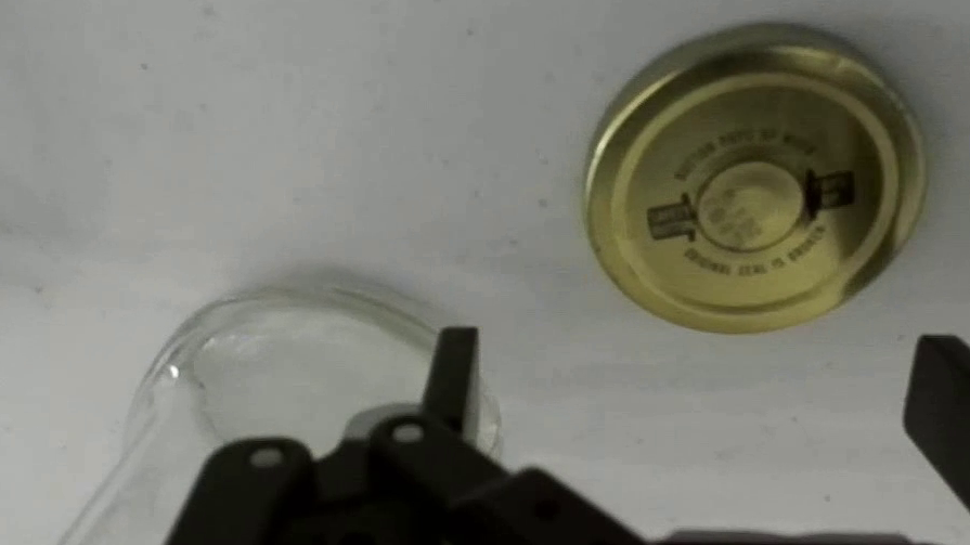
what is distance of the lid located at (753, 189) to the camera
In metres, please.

The z-distance from the camera to the lid located at (753, 189) is 0.159 metres.

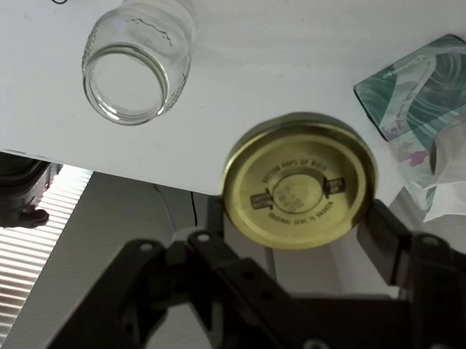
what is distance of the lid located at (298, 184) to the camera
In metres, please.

The z-distance from the camera to the lid located at (298, 184) is 0.150 metres.

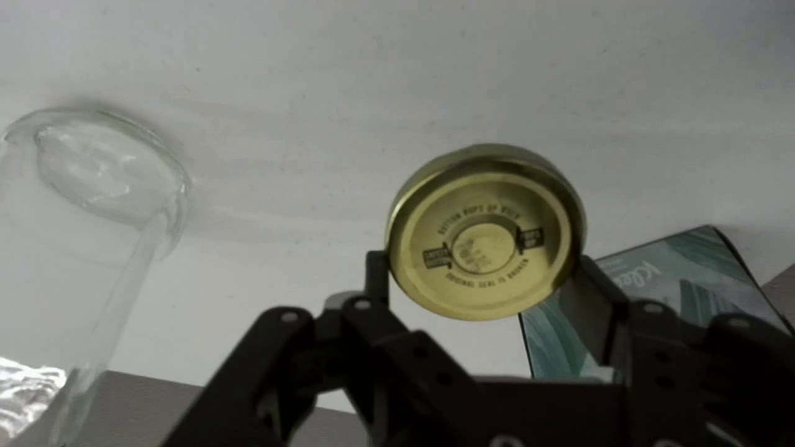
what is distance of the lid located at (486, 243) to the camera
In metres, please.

The z-distance from the camera to the lid located at (486, 243) is 0.159 metres.

